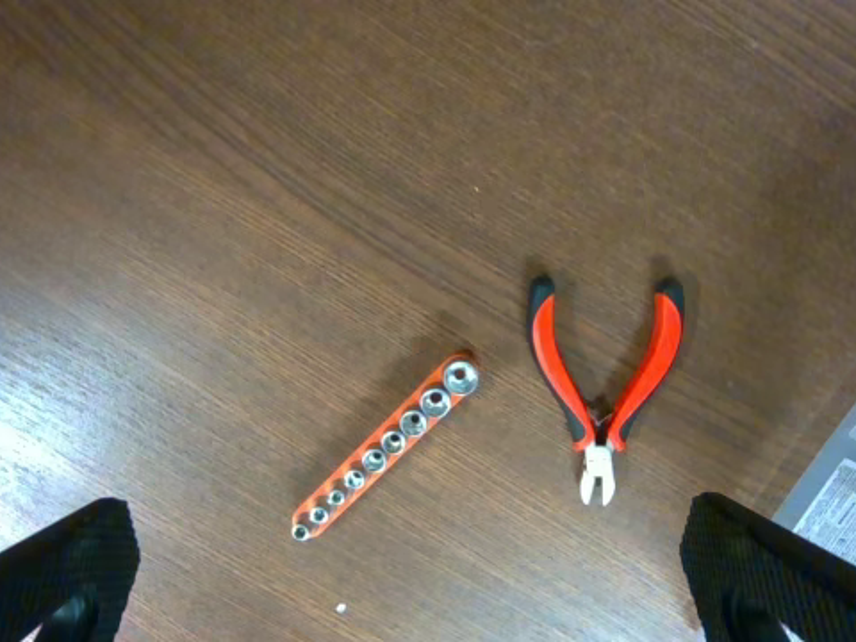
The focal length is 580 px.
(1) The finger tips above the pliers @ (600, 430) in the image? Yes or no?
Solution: No.
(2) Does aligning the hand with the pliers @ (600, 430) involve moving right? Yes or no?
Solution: Yes.
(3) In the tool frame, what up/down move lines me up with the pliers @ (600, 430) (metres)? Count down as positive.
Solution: 0.094
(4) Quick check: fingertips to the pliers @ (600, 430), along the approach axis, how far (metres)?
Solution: 0.152
